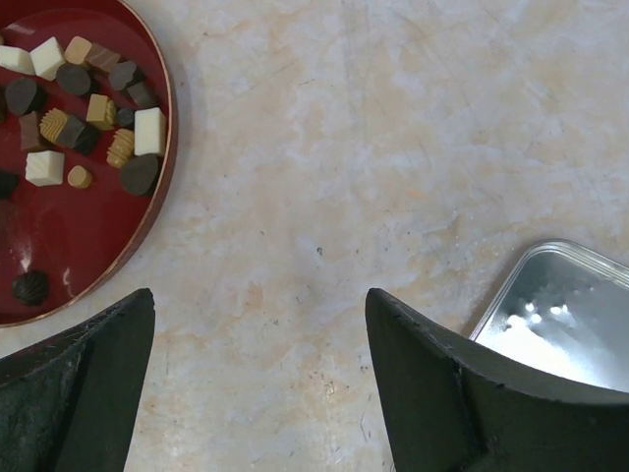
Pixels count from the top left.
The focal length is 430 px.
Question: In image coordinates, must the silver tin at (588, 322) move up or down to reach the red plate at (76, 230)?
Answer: up

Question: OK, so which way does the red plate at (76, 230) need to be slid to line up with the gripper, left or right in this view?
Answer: right

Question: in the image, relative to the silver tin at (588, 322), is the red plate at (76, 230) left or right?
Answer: left

